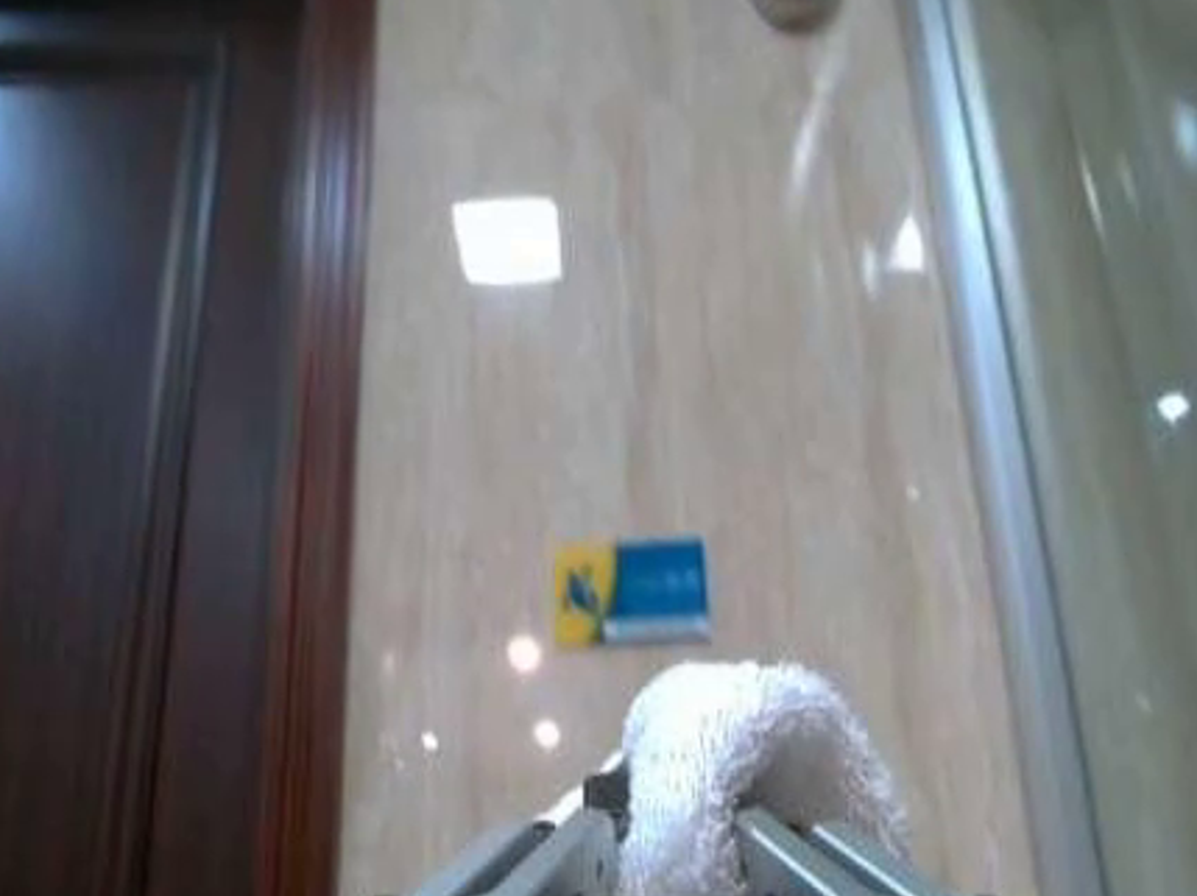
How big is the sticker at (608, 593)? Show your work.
True size ≈ 11.2 cm
Edge pixels: (557, 596), (704, 588)
Apparent size = √((704 − 557)² + (596 − 588)²) = 147 px
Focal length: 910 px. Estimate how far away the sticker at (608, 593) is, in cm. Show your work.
Depth = focal length × true size / apparent size = 910 × 11.2 / 147 = 69.3 cm
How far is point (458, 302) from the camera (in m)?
0.761
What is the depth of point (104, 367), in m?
0.840
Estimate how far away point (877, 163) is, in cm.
79.4
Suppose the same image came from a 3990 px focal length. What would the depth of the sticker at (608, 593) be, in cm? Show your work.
Depth = focal length × true size / apparent size = 3990 × 11.2 / 147 = 304.0 cm
